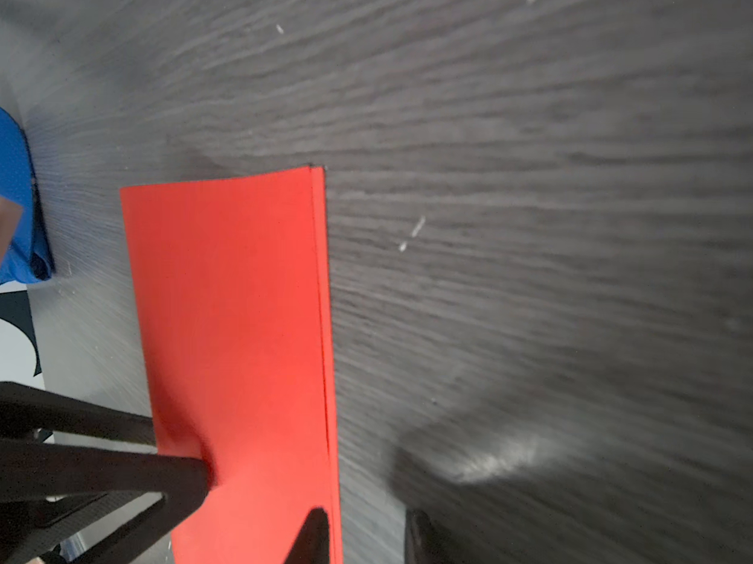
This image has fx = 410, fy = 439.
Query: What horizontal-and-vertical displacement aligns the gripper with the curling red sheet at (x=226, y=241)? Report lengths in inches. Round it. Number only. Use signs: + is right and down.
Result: (-2, -2)
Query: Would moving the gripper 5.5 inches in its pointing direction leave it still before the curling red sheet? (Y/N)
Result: N
